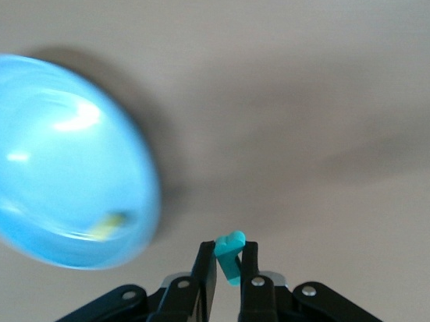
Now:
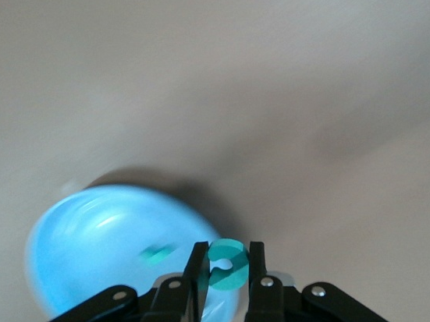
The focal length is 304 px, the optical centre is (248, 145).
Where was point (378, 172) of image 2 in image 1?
[349, 91]
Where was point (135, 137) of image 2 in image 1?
[77, 1]
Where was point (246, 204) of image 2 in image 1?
[193, 106]
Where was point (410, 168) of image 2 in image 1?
[388, 92]
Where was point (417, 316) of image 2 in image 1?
[361, 270]
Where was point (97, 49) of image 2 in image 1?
out of view
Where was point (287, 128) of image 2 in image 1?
[251, 16]
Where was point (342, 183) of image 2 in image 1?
[304, 98]
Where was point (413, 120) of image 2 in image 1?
[403, 30]
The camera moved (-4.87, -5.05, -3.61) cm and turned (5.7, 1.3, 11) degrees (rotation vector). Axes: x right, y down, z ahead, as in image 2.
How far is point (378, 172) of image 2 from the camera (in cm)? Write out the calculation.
In image 1: (349, 91)
Lens distortion: small
Without the rotation = (349, 91) rotated by (-5.7, -1.3, -11) degrees = (331, 105)
Disparity in y = 105 - 172 = -67 px
Pixels from centre = 105 - 145 = -40 px
Depth = (focal length · move down - pixels from centre · move ahead) / disparity = (304 · (-5.05) - (-40) · (-3.61)) / (-67) = (-1535.2 - 144.4) / (-67) = -1679.6 / (-67) = 25.1 cm
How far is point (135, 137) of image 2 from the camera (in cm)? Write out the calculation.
In image 1: (77, 1)
Lens distortion: small
Without the rotation = (77, 1) rotated by (-5.7, -1.3, -11) degrees = (53, 69)
Disparity in x = 53 - 135 = -82 px
Pixels from centre = 53 - 248 = -195 px
Depth = (focal length · move right - pixels from centre · move ahead) / disparity = (304 · (-4.87) - (-195) · (-3.61)) / (-82) = (-1480.48 - 703.95) / (-82) = -2184.43 / (-82) = 26.6 cm
